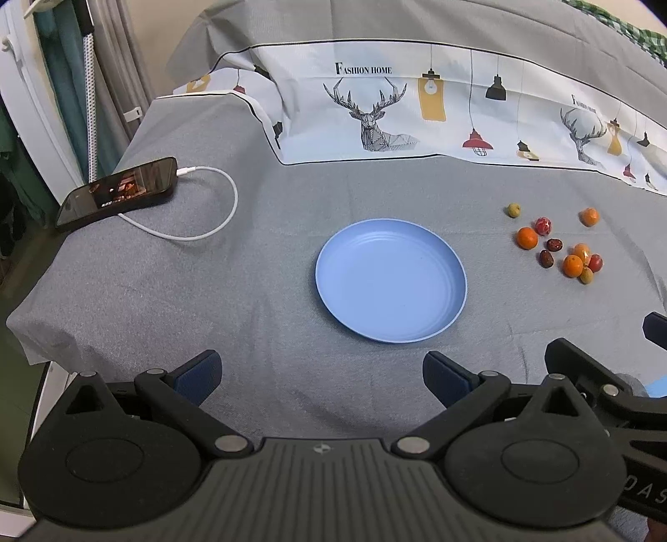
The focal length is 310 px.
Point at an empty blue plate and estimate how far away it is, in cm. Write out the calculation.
Position in the image: (391, 288)
Endpoints: (316, 262), (465, 299)
Size in the image = sqrt((465 - 316)^2 + (299 - 262)^2) = 154 px
Actual size: about 20.2 cm
Distance from the camera = focal length * actual size / size in the image = 310 * 20.2 / 154 = 40.7 cm
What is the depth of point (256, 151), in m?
0.483
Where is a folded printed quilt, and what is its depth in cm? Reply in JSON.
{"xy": [417, 104], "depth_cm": 61.1}
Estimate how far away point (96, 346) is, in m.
0.208
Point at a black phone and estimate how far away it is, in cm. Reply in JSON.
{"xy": [117, 194], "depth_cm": 28.4}
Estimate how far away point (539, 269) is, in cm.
41.4
